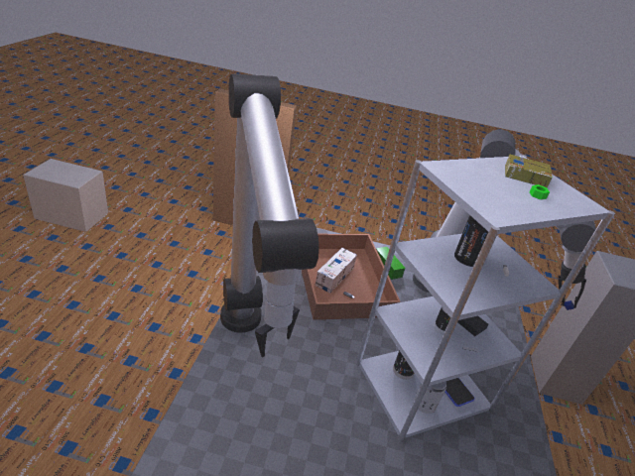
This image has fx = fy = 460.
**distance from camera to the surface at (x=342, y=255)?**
approx. 176 cm

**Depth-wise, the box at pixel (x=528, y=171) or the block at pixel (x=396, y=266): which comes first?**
the box

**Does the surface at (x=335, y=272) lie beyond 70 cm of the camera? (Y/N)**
Y

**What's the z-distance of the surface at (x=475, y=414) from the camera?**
approx. 134 cm

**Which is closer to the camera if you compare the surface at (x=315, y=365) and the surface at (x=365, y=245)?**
the surface at (x=315, y=365)

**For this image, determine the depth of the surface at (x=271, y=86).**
approx. 108 cm

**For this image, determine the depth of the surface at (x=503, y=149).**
approx. 141 cm

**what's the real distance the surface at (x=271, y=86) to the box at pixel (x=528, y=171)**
approx. 61 cm

